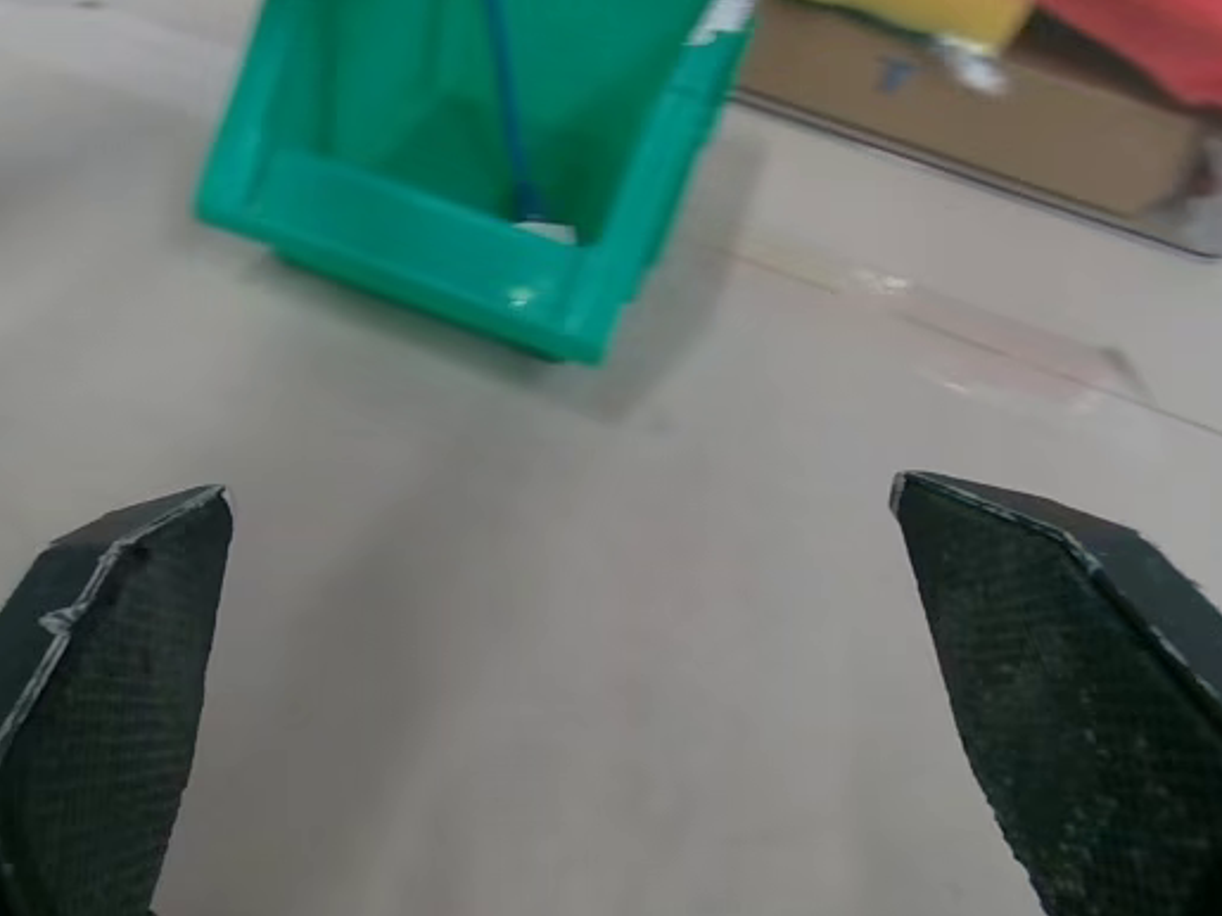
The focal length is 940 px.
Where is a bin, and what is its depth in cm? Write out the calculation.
Location: (444, 288)
Edge pixels: (257, 22), (689, 182)
Size in pixels = √((689 - 257)² + (182 - 22)²) = 461 px
Actual size ≈ 11.9 cm
Distance = focal length · actual size / size in pixels = 940 · 11.9 / 461 = 24.3 cm
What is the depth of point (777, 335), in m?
0.30
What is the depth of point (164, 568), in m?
0.08
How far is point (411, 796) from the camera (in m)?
0.17
